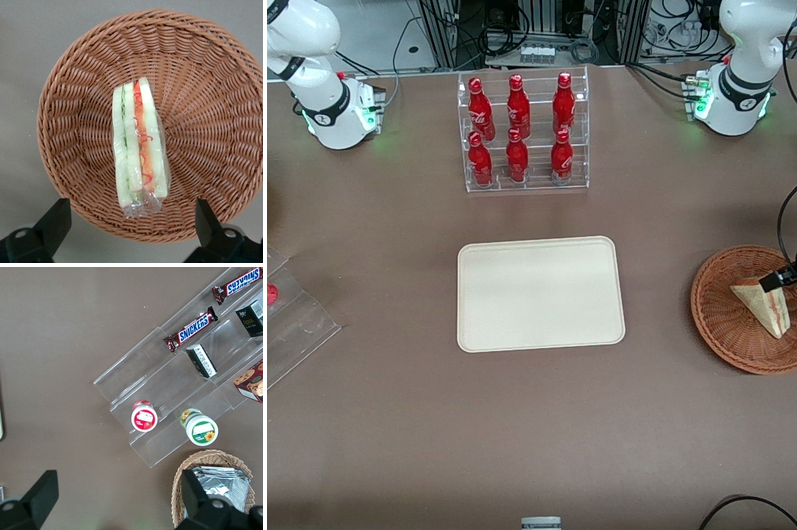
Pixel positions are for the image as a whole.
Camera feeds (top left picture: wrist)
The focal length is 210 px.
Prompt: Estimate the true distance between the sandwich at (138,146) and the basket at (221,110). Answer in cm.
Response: Looks like 13.3 centimetres.

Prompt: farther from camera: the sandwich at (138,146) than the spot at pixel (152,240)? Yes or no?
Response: no

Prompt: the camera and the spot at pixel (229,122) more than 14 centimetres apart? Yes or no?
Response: yes

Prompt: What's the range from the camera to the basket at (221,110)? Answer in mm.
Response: The depth is 274 millimetres.

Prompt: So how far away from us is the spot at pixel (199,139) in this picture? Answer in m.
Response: Roughly 0.286 metres.

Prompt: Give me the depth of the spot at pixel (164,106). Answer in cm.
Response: It's about 28.2 centimetres away.

